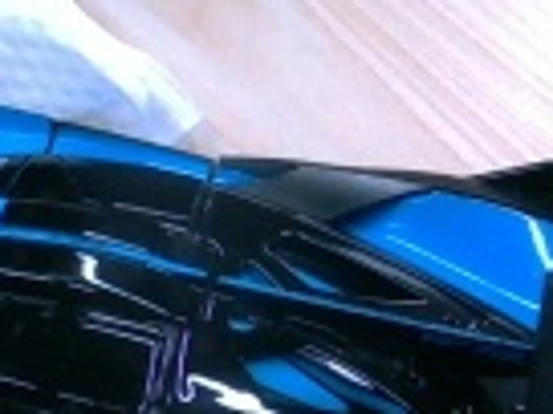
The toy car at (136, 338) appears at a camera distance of 3.9 inches.
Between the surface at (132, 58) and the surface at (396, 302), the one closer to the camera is the surface at (396, 302).
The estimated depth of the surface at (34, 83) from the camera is 5.4 inches.
